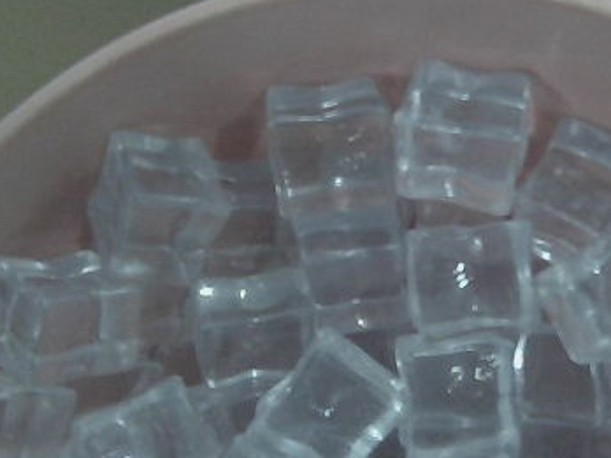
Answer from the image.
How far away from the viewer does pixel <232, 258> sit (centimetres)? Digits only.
17.0
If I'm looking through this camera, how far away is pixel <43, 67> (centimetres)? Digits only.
26.1
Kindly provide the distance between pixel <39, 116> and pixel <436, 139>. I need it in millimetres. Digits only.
72
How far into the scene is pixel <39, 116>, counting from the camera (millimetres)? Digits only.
146
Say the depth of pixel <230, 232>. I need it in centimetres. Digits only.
16.8
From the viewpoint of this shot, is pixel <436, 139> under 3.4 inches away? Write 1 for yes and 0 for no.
0
